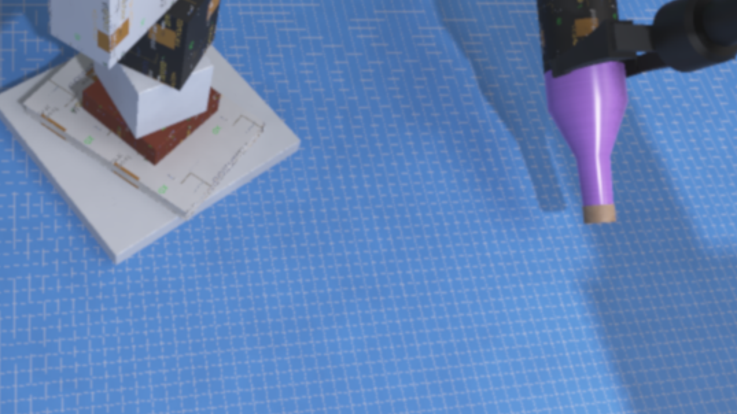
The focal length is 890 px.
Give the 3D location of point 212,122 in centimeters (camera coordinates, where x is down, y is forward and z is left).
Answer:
(-8.4, 87.1, 15.5)

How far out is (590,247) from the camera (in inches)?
37.64

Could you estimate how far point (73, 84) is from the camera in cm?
85.3

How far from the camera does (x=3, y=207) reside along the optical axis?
810 millimetres

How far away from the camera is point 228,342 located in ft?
2.634

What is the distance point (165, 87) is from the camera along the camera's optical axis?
2.505 feet

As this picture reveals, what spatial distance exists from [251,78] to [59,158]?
0.230 metres

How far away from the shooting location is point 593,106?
0.855m

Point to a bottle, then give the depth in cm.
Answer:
(564, 21), 86.3 cm

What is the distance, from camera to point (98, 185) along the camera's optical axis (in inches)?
32.40

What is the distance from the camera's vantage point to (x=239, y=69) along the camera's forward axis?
0.958 meters

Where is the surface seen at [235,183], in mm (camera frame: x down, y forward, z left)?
(-24, 867, 131)
